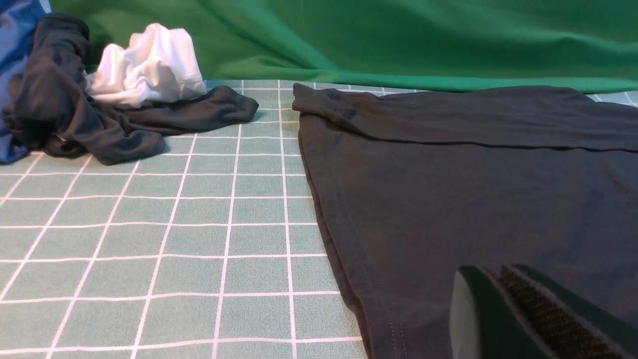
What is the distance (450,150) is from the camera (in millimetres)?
511

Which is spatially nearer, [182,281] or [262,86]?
[182,281]

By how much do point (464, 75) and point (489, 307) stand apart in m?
0.62

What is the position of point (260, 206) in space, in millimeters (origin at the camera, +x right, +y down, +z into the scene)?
(-54, 19, 404)

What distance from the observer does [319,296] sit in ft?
1.04

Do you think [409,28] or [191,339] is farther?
[409,28]

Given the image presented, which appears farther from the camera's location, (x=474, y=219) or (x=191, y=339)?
(x=474, y=219)

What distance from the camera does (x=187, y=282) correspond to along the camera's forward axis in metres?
0.32

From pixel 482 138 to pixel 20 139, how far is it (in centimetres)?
49.9

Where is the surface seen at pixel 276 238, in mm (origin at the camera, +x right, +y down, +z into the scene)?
(-36, 44, 369)

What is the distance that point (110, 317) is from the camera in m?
0.29

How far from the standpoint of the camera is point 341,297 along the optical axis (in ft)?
1.05

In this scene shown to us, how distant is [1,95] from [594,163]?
634 millimetres

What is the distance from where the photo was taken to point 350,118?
540mm

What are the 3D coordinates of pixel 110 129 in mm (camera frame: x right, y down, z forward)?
(-206, -55, 446)

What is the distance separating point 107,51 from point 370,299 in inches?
15.16

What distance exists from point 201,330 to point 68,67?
1.080 feet

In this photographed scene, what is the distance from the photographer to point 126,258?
341 millimetres

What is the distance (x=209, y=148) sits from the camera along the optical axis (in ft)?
1.59

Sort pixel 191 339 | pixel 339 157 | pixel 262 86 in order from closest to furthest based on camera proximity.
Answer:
pixel 191 339, pixel 339 157, pixel 262 86

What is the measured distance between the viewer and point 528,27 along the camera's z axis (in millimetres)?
629

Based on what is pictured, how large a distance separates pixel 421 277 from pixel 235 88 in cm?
39.5

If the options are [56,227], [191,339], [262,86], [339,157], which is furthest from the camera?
[262,86]
